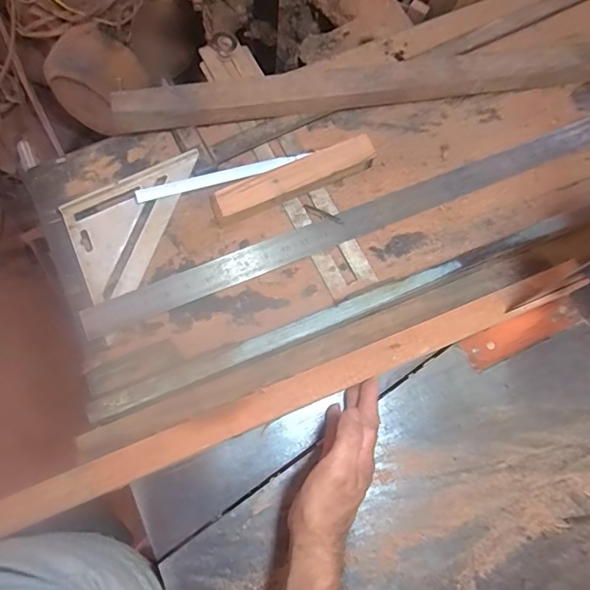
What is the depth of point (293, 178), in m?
0.586
